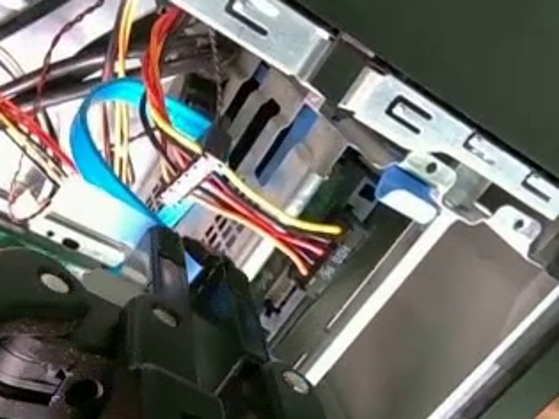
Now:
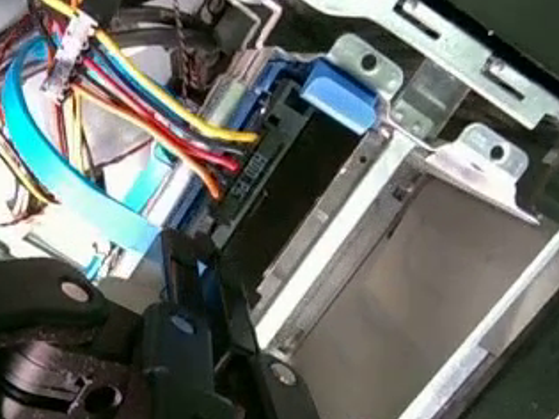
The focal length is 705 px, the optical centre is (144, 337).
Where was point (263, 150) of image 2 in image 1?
[347, 242]
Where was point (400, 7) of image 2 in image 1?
[467, 144]
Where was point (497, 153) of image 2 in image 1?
[519, 224]
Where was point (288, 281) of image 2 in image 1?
[350, 320]
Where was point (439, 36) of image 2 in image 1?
[494, 163]
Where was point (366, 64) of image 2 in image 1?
[429, 169]
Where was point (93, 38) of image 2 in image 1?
[215, 170]
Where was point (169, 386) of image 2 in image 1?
on the gripper
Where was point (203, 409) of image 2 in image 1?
on the gripper
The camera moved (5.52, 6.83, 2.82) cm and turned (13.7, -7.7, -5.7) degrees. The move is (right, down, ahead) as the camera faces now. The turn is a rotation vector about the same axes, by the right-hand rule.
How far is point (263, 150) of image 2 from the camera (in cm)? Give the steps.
Match in image 1: (347, 242)
Lens distortion: small
Without the rotation = (347, 242) rotated by (-13.7, 7.7, 5.7) degrees = (455, 438)
Disparity in y = 438 - 150 = 288 px
Pixels from centre = 438 - 337 = 101 px
Depth = (focal length × move down - pixels from centre × move ahead) / disparity = (705 × 6.83 - 101 × 2.82) / 288 = (4815.15 - 284.82) / 288 = 4530.33 / 288 = 15.7 cm
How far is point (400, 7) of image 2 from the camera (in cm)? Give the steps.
Match in image 1: (467, 144)
Lens distortion: small
Without the rotation = (467, 144) rotated by (-13.7, 7.7, 5.7) degrees = (588, 348)
Disparity in y = 348 - 7 = 341 px
Pixels from centre = 348 - 337 = 11 px
Depth = (focal length × move down - pixels from centre × move ahead) / disparity = (705 × 6.83 - 11 × 2.82) / 341 = (4815.15 - 31.02) / 341 = 4784.13 / 341 = 14.0 cm
